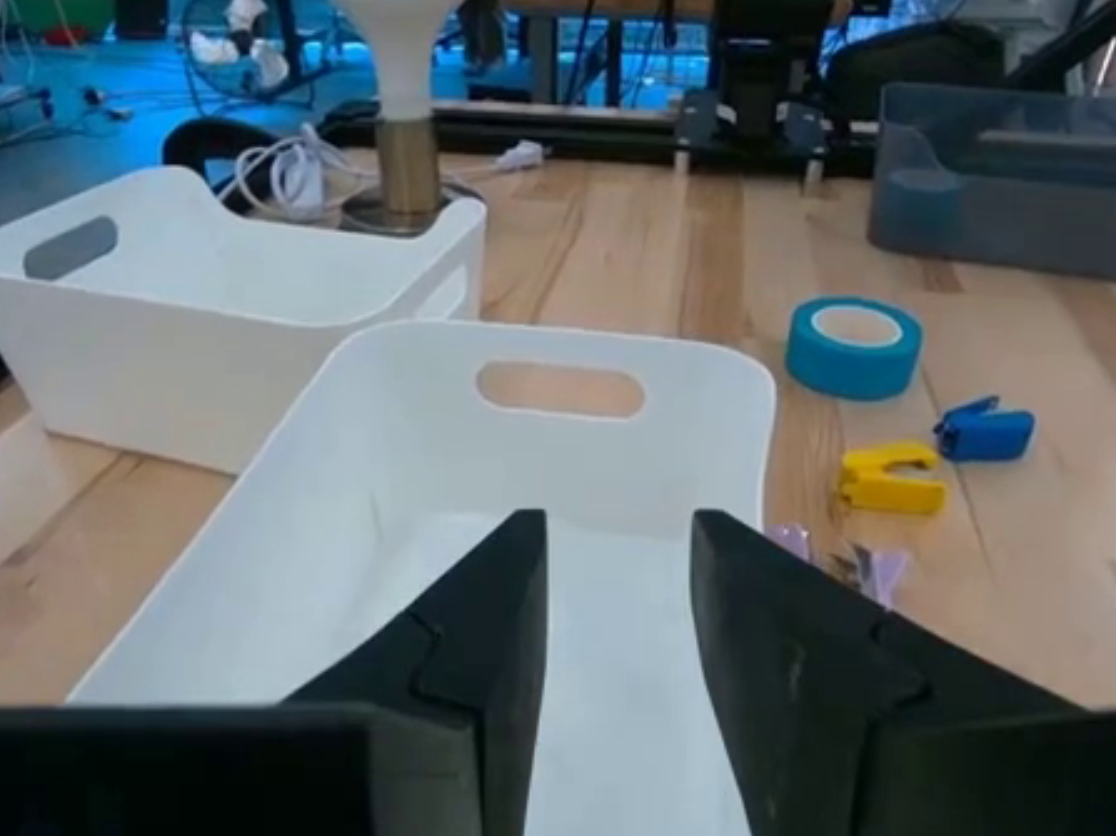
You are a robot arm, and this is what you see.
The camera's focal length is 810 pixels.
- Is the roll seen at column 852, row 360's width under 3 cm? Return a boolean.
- false
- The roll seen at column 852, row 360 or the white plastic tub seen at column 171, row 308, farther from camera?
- the roll
